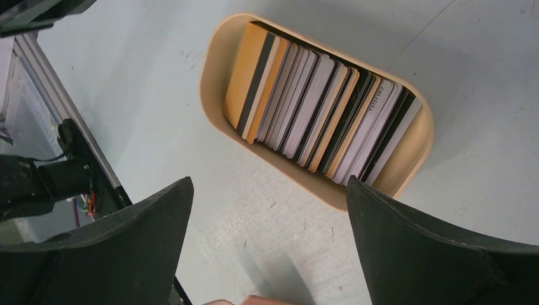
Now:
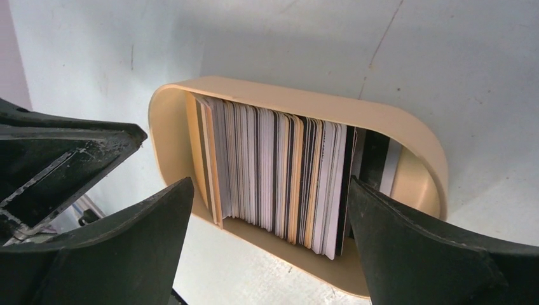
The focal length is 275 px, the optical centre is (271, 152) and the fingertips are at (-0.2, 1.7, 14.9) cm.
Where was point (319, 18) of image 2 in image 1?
[378, 6]
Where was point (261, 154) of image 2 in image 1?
[308, 91]
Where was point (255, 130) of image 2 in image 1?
[310, 71]
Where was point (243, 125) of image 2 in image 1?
[298, 62]
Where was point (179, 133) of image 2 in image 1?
[224, 58]
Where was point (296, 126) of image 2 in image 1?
[353, 76]
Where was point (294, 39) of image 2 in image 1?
[353, 15]
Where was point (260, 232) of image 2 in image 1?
[278, 156]
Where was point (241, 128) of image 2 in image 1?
[296, 64]
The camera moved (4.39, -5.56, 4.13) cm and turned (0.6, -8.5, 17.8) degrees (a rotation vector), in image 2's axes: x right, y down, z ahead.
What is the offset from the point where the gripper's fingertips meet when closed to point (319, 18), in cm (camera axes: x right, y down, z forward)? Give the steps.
Match in image 1: (378, 6)
Lens distortion: small
Without the rotation = (378, 6) rotated by (-0.6, 8.5, -17.8) degrees = (373, -32)
Shift in x = 373 - 319 = 54 px
Pixels from centre = 373 - 271 = 102 px
Depth = (focal length × move right - pixels from centre × move ahead) / shift = (275 × 4.39 - 102 × 4.13) / 54 = (1207.25 - 421.26) / 54 = 785.99 / 54 = 14.6 cm
Right of the camera = (x - centre x) × depth / focal length = (319 - 271) × 14.6 / 275 = 2.5 cm
Down from the camera = (y - centre y) × depth / focal length = (18 - 152) × 14.6 / 275 = -7.1 cm
From the fingertips = (right, down, depth) - fingertips = (2.5, -7.1, 14.6) - (-0.2, 1.7, 14.9) = (2.7, -8.8, -0.3) cm
Is that point where the fingertips would close? no
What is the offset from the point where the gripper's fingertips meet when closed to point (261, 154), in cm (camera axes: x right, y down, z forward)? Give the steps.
Match in image 1: (308, 91)
Lens distortion: small
Without the rotation = (308, 91) rotated by (-0.6, 8.5, -17.8) degrees = (329, 77)
Shift in y = 77 - 154 = -77 px
Pixels from centre = 77 - 152 = -75 px
Depth = (focal length × move down - pixels from centre × move ahead) / shift = (275 × (-5.56) - (-75) × 4.13) / (-77) = (-1529 - (-309.75)) / (-77) = -1219.25 / (-77) = 15.8 cm
Right of the camera = (x - centre x) × depth / focal length = (261 - 271) × 15.8 / 275 = -0.6 cm
Down from the camera = (y - centre y) × depth / focal length = (154 - 152) × 15.8 / 275 = 0.1 cm
From the fingertips = (right, down, depth) - fingertips = (-0.6, 0.1, 15.8) - (-0.2, 1.7, 14.9) = (-0.4, -1.6, 0.9) cm
Is that point where the fingertips would close? no
